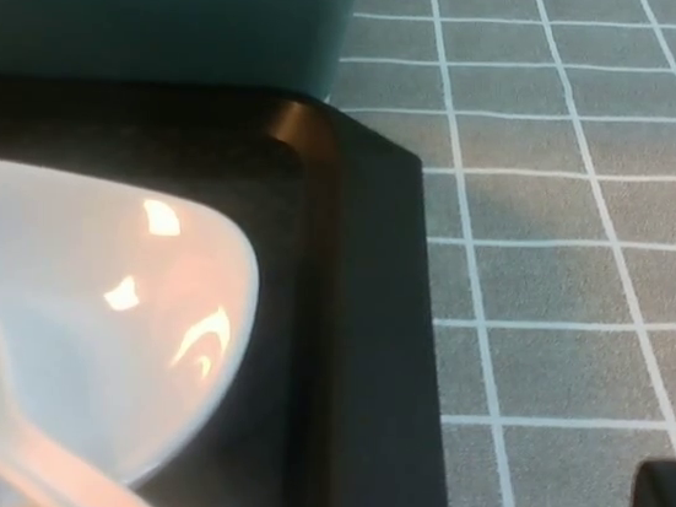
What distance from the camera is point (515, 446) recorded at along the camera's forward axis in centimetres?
29.9

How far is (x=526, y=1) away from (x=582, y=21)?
0.029 metres

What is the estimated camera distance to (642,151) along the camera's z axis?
410 millimetres

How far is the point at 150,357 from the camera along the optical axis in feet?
0.975

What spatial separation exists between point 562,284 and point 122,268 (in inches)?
5.38

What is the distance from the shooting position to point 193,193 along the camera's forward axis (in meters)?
0.378

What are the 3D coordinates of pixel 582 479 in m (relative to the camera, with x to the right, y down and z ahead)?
(0.064, 0.059, 0.290)

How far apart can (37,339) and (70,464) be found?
62 mm

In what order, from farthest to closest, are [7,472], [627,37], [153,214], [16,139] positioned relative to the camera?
[627,37], [16,139], [153,214], [7,472]

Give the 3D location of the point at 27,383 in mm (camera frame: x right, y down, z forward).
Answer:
(-81, 34, 296)

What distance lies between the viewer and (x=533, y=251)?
364 millimetres

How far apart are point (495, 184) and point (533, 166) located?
0.019m

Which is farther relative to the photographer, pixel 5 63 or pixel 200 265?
pixel 5 63

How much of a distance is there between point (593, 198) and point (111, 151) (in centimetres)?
17.0

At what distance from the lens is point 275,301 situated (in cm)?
33.7

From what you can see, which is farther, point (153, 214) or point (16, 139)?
point (16, 139)

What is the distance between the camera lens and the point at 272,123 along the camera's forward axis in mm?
402

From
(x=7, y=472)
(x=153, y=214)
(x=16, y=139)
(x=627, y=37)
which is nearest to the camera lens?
(x=7, y=472)

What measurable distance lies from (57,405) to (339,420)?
0.076 m

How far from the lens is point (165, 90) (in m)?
0.407

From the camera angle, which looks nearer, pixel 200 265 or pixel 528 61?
pixel 200 265

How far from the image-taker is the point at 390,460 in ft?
0.858

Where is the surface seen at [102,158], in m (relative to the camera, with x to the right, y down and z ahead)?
(-0.082, -0.033, 0.391)
